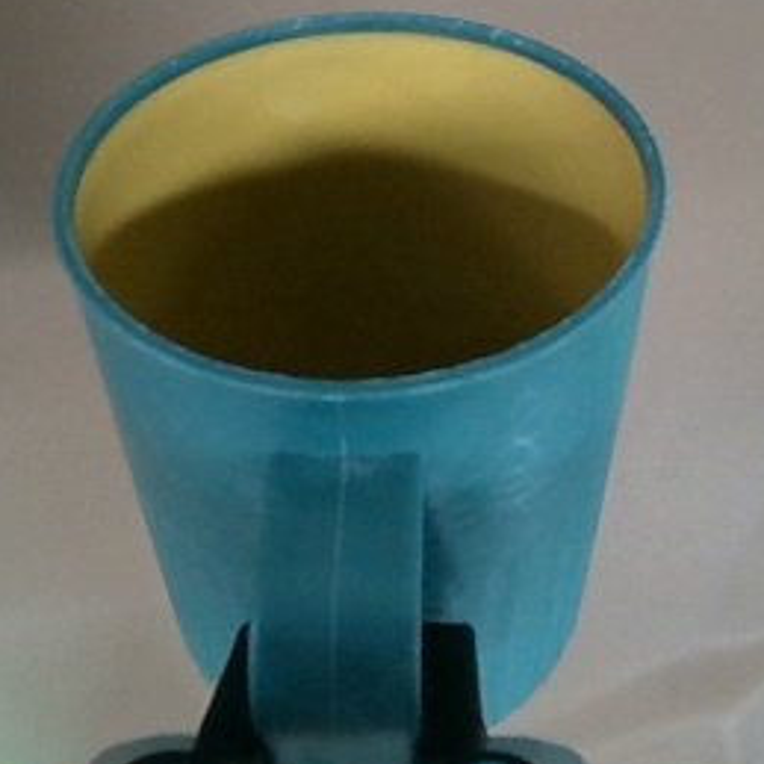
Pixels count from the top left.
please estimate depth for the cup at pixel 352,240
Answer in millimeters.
203 mm
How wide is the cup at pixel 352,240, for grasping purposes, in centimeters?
7 cm
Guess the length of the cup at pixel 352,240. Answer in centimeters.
11 cm
